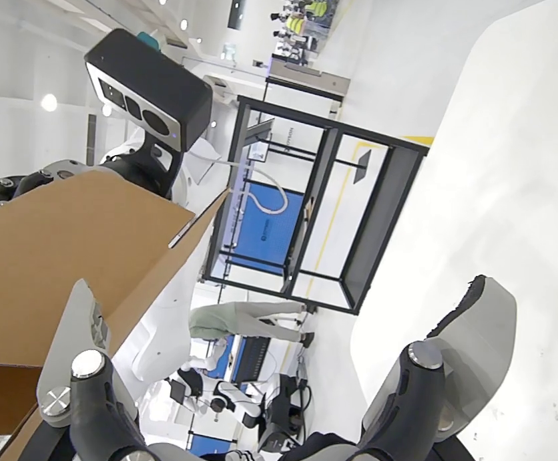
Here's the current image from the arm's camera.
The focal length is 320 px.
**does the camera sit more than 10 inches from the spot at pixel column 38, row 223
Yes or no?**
no

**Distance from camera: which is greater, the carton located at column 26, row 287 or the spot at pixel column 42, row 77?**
the spot at pixel column 42, row 77

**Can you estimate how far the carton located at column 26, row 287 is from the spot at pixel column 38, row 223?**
1.8 inches

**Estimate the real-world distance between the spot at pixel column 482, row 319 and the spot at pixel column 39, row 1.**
191.3 inches

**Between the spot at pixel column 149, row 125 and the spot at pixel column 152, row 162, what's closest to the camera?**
the spot at pixel column 149, row 125

